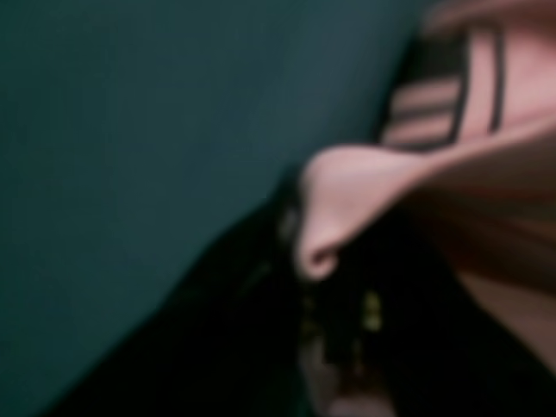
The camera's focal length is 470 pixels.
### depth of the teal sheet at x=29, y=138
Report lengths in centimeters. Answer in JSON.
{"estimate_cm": 12.8}

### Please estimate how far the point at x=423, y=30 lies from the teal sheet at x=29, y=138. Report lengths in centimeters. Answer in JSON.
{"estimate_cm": 10.6}

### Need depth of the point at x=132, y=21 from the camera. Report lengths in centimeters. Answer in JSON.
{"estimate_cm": 12.4}

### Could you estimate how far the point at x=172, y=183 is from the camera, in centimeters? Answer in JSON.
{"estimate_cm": 13.1}

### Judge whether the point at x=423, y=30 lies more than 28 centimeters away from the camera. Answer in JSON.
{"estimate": false}

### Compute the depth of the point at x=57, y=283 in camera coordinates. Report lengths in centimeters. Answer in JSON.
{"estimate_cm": 13.6}

